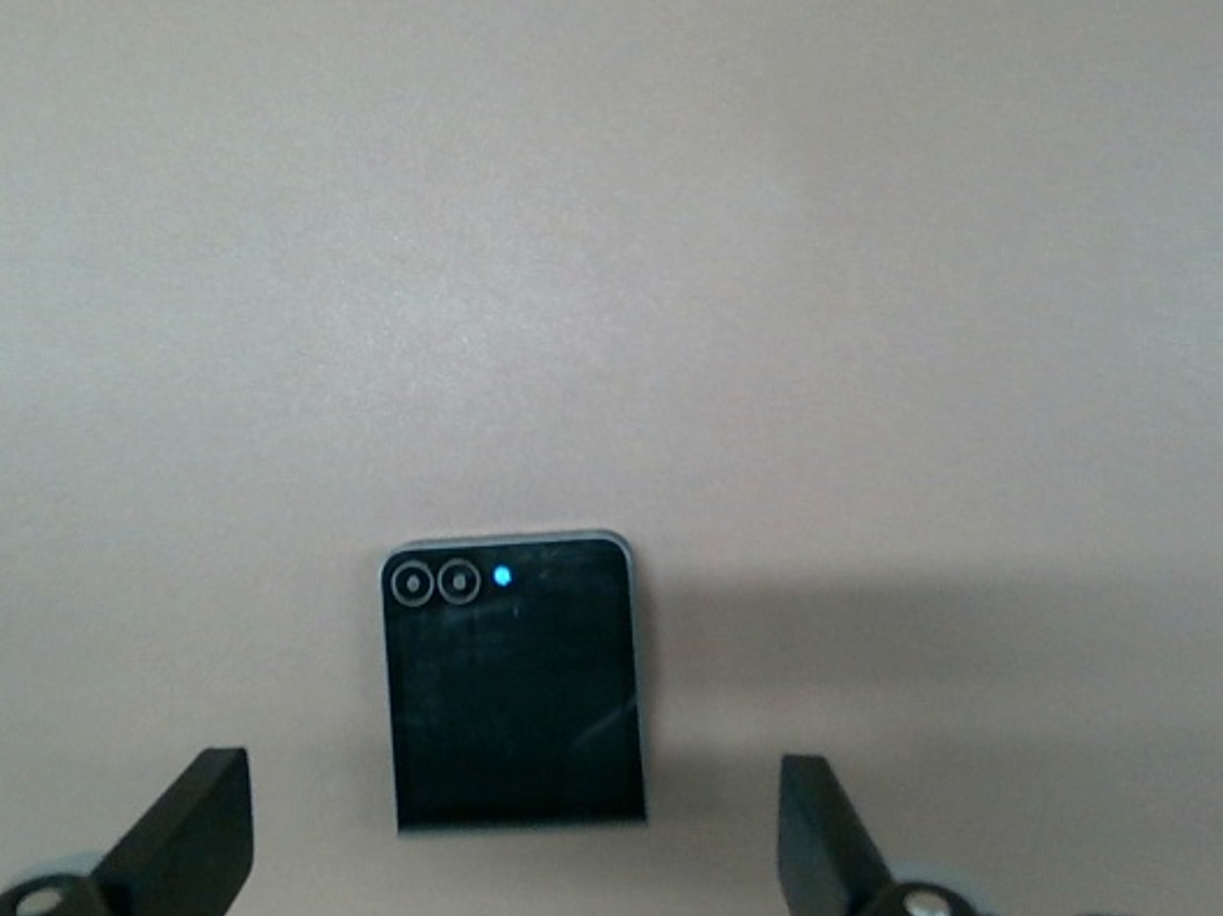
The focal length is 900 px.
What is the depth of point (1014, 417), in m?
0.259
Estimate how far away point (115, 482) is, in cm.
27.5
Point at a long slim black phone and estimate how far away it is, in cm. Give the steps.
Position in the image: (512, 654)
Edges: (505, 539), (521, 824)
Size in pixels = sqrt((521 - 505)**2 + (824 - 539)**2) = 285 px
True size ~ 8.2 cm
Distance = focal length * true size / size in pixels = 900 * 8.2 / 285 = 25.9 cm
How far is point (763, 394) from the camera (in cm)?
26.4
